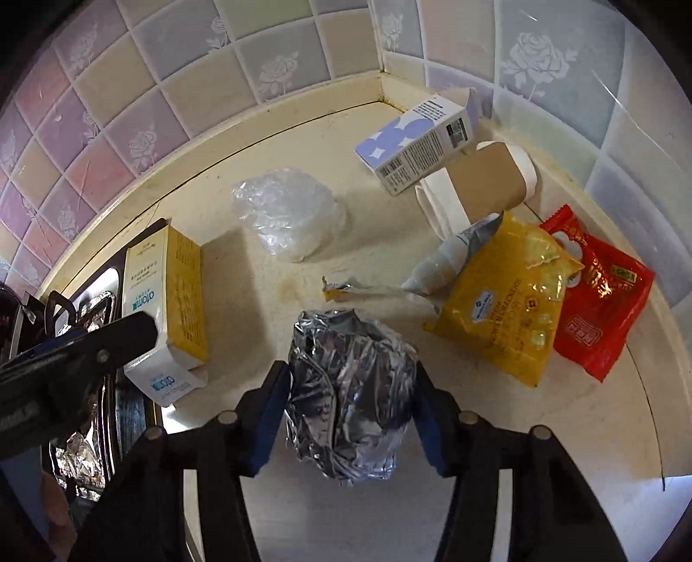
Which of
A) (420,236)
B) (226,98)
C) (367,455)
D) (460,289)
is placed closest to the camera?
(367,455)

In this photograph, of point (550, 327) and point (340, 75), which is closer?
point (550, 327)

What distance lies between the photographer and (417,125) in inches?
6.03

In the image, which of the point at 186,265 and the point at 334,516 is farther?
the point at 186,265

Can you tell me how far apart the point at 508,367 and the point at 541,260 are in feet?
0.174

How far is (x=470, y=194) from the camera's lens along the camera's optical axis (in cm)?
14.6

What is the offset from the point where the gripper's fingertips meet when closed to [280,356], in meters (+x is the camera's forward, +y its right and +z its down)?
(0.019, -0.040, 0.000)

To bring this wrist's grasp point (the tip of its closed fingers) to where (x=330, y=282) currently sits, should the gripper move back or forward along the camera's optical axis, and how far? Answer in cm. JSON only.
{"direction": "forward", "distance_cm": 3.6}

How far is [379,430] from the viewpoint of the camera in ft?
0.283

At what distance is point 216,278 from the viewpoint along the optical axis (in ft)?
0.620

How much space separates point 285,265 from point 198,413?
0.387ft

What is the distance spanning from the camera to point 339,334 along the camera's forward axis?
0.097 m

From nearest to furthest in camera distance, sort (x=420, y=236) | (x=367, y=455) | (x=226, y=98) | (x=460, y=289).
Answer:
1. (x=367, y=455)
2. (x=460, y=289)
3. (x=420, y=236)
4. (x=226, y=98)

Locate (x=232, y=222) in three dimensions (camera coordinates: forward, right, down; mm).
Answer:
(217, -103, -66)

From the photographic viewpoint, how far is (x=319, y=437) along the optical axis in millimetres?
86

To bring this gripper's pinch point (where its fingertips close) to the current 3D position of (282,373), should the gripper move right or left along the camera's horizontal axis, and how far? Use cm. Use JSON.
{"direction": "left", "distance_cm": 2.7}

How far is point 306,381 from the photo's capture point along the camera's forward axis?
0.313ft

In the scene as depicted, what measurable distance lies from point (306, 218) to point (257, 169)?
0.537 feet

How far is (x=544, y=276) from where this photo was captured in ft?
0.305

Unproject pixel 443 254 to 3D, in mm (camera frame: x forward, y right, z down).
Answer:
(139, 54, -22)

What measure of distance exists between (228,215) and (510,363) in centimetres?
24.7

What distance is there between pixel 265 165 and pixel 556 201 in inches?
10.79

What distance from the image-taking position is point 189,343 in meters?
0.141

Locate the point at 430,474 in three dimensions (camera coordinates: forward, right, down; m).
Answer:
(0.103, 0.041, 0.088)

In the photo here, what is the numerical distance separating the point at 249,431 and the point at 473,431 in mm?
69

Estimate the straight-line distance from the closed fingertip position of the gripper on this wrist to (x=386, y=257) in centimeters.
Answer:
7.4

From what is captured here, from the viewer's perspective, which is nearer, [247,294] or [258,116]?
[247,294]
